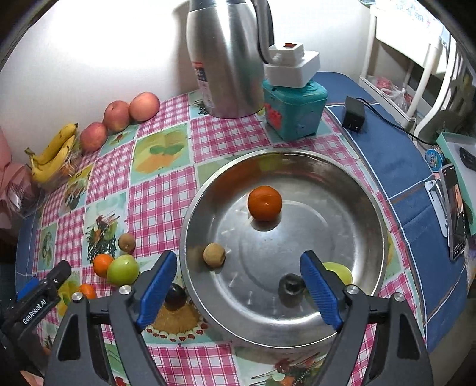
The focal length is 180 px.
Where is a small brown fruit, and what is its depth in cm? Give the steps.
Position in the image: (213, 254)
Edge pixels: (202, 253), (225, 258)
Size in the image = √((225 − 202)² + (258 − 253)²) = 24 px
Physical size ≈ 2.5 cm
Distance from the camera = focal length × physical size / size in the image = 180 × 2.5 / 24 = 18.8 cm
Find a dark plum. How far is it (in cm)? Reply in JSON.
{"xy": [175, 292], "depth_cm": 17.8}
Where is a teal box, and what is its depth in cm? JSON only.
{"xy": [293, 111], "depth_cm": 21.3}
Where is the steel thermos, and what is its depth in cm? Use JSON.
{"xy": [228, 56], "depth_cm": 20.8}
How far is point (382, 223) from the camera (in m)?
0.16
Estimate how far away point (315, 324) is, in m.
0.15
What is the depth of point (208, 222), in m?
0.22
